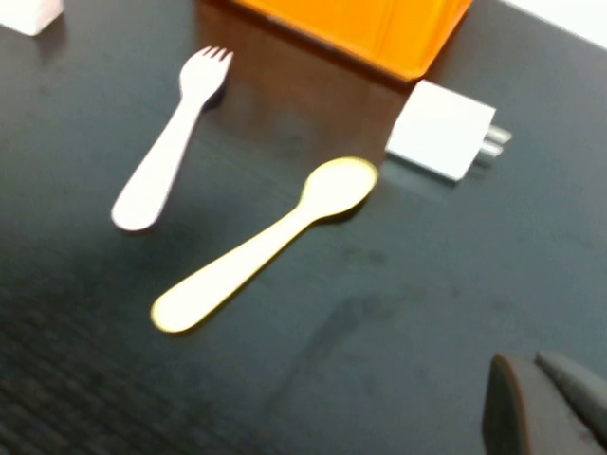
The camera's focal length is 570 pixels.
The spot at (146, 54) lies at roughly 40 centimetres from the camera.
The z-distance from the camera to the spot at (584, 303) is 33 centimetres.
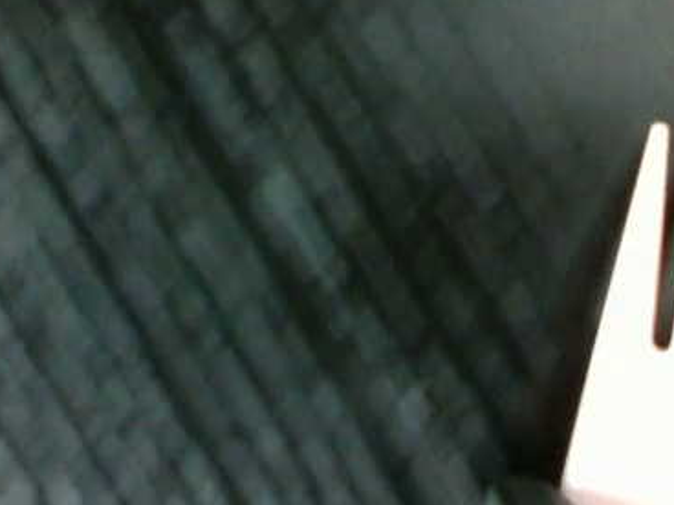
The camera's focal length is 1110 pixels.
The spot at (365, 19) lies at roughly 12 centimetres from the camera.
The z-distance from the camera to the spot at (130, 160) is 12 centimetres.
